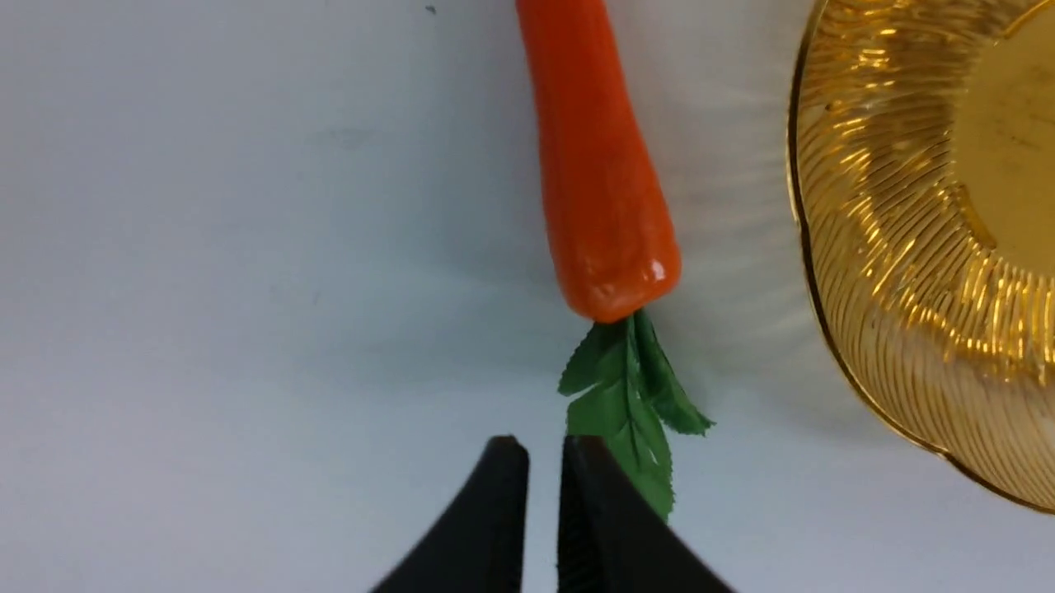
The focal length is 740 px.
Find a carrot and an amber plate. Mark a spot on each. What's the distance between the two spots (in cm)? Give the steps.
Carrot: pixel (613, 245), depth ≈ 22.1 cm
Amber plate: pixel (921, 122), depth ≈ 25.6 cm
Difference in the image plane ≈ 11.8 cm
Depth difference = 25.6 − 22.1 = 3.5 cm
Total distance = √(difference in the image plane² + depth difference²) = √(11.8² + 3.5²) = 12.3 cm
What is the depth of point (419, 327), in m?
0.267
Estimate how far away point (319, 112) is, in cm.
25.0
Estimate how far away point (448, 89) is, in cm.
25.0
